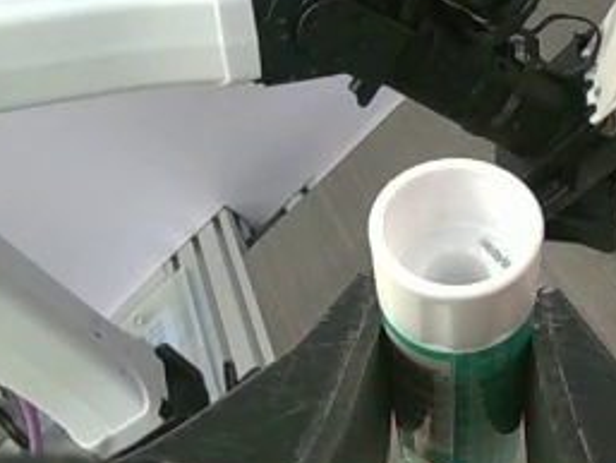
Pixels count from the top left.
From the camera, how far is the spot at (x=183, y=392)? [m] Tell me briefly. 0.650 metres, roughly.
how far away is the spot at (x=312, y=1) from the camera in this shot
[m] Tell me briefly. It's roughly 0.442 metres from the lens.
What is the distance between the camera and the spot at (x=310, y=394)? [m] Tell me briefly. About 0.097 metres.
Tell me whether the spot at (x=379, y=27) is closer to the camera than the spot at (x=502, y=346). True or false? false
